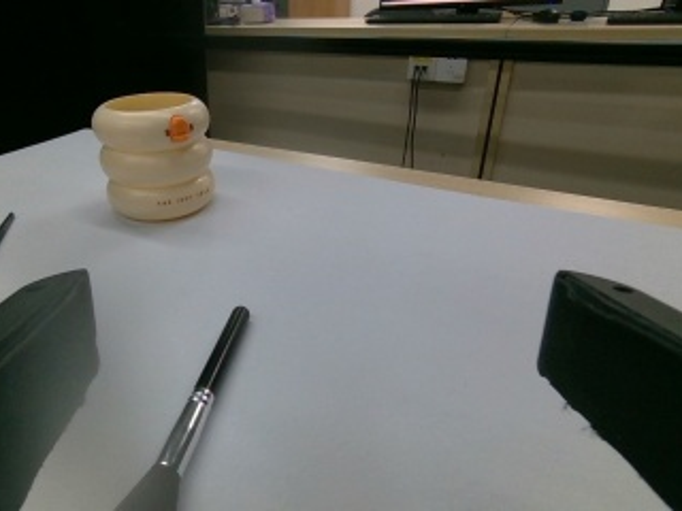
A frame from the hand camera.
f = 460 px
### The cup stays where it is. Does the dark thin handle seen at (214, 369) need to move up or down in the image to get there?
up

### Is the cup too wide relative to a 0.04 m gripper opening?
Yes.

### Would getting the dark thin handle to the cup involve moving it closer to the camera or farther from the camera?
farther

